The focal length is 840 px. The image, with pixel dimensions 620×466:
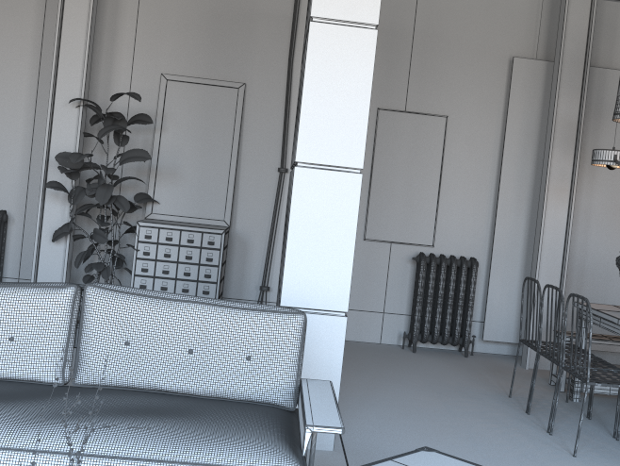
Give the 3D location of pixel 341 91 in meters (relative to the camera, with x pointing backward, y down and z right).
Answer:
(-4.70, -0.80, 0.18)

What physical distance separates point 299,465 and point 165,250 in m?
4.75

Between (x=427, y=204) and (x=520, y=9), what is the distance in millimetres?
2190

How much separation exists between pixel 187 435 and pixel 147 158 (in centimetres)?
448

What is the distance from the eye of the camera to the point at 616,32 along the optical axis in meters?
8.37

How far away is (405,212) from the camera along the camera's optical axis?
330 inches

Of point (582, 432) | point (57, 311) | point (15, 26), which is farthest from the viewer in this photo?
point (15, 26)

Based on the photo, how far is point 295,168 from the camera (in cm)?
472

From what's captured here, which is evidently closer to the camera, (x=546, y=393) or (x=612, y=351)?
(x=546, y=393)

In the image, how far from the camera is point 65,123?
7.59 metres

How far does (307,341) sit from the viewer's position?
15.7 feet

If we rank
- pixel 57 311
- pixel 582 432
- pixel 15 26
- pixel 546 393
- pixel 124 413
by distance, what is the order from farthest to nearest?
pixel 15 26, pixel 546 393, pixel 582 432, pixel 57 311, pixel 124 413

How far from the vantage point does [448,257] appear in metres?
8.43

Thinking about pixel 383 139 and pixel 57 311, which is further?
pixel 383 139

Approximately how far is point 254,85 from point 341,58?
3680 mm

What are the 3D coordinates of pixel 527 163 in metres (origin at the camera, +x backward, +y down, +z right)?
(-8.24, -0.69, 2.17)

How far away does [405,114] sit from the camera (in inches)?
328

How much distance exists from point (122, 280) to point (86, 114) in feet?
5.51

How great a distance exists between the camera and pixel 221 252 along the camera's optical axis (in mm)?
7676

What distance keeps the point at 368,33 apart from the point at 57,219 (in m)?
4.06

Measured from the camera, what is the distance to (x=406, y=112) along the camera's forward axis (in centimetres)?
833

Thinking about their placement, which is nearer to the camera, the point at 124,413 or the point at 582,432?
the point at 124,413

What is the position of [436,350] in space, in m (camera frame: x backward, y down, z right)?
(-8.38, 1.18, 1.28)
